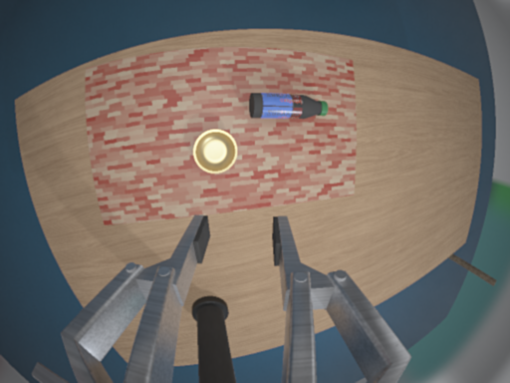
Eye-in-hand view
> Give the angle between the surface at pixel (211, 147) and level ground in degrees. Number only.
1
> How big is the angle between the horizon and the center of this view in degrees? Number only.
70
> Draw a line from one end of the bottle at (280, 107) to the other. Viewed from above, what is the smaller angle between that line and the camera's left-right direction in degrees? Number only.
1
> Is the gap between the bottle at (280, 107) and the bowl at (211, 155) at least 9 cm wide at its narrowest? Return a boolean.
False
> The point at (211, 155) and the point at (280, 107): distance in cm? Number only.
15
